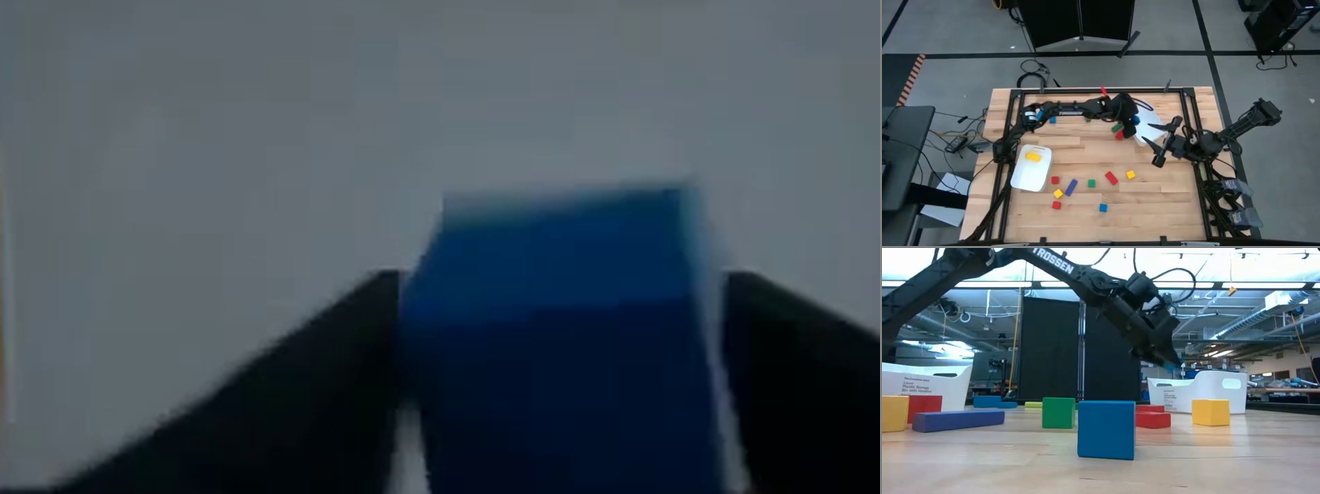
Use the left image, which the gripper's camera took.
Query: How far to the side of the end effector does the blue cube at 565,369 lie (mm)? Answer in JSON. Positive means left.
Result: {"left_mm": 3}
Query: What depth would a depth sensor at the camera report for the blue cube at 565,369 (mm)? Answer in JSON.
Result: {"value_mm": 89}
